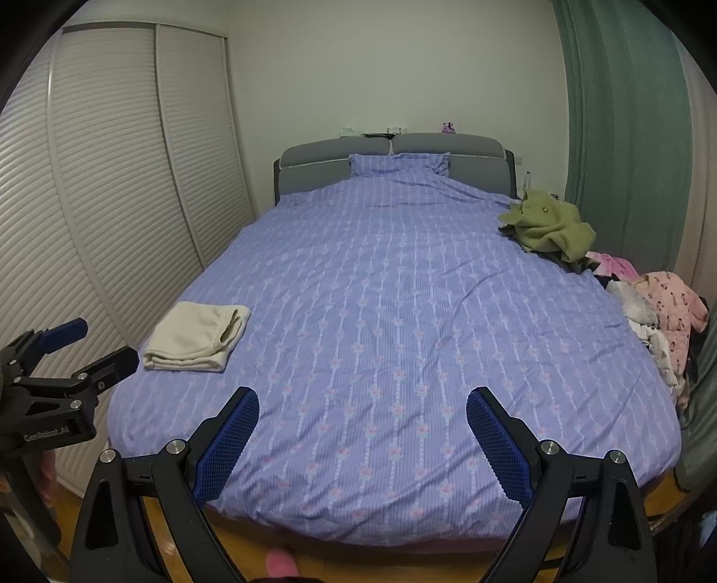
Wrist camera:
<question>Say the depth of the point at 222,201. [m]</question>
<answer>Its depth is about 1.91 m.</answer>
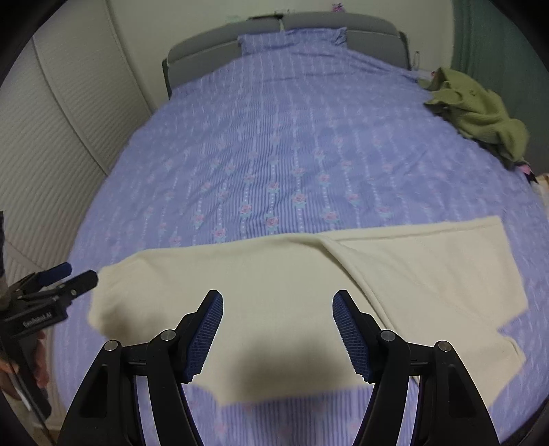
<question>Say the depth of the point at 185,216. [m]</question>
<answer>Its depth is about 0.41 m.</answer>
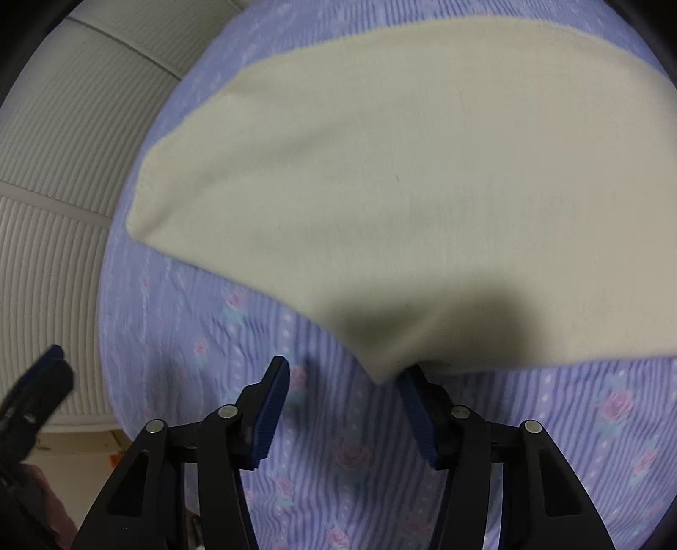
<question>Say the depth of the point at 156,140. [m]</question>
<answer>Its depth is about 0.35 m.</answer>
